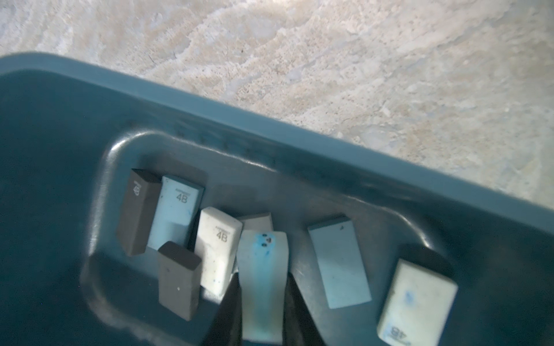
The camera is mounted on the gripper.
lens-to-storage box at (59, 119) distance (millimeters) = 94
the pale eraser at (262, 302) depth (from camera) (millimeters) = 81
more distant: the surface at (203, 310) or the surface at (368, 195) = surface at (203, 310)
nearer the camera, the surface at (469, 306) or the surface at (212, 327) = surface at (212, 327)
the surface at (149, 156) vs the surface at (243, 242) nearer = surface at (243, 242)
